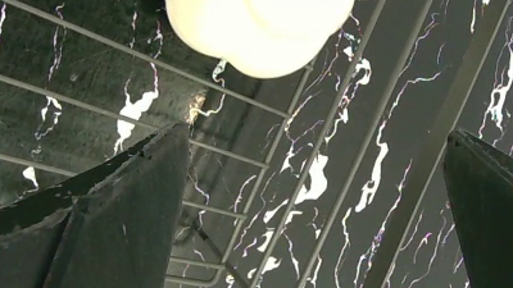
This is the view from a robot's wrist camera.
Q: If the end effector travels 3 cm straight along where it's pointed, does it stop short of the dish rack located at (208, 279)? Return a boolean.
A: False
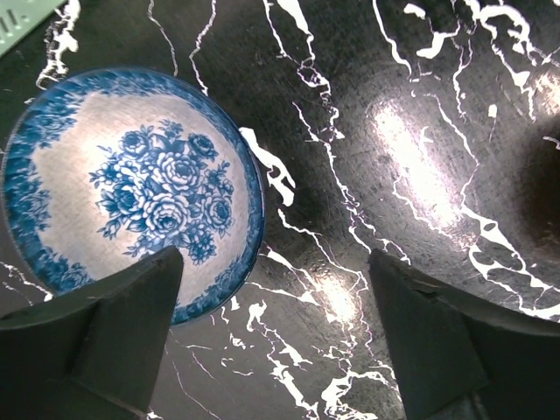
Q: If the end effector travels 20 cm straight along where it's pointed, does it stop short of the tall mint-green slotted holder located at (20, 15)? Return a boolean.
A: False
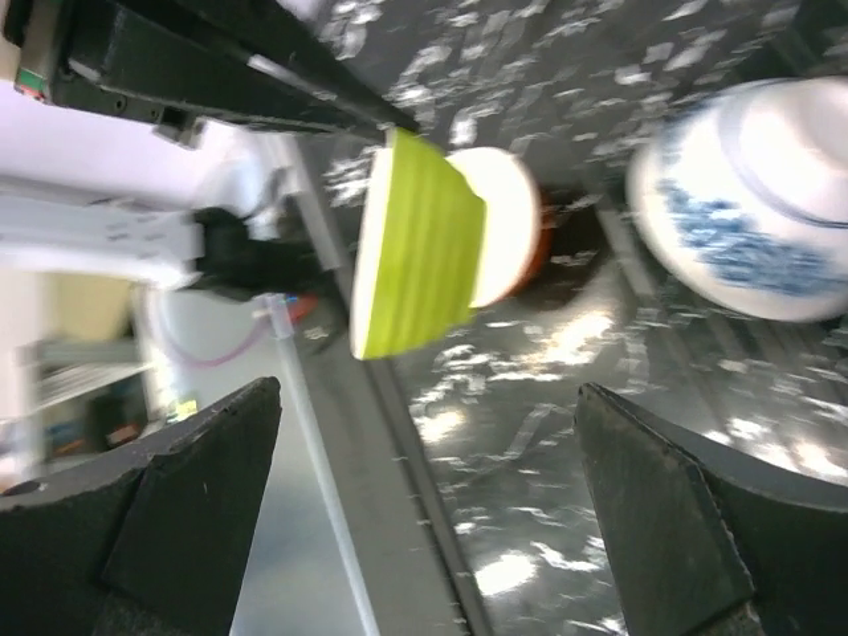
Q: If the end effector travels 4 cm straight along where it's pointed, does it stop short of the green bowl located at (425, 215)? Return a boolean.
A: True
